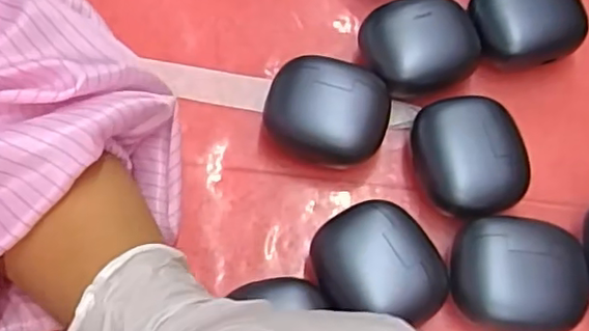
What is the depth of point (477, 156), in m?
0.286
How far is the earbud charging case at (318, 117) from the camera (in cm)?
30.6
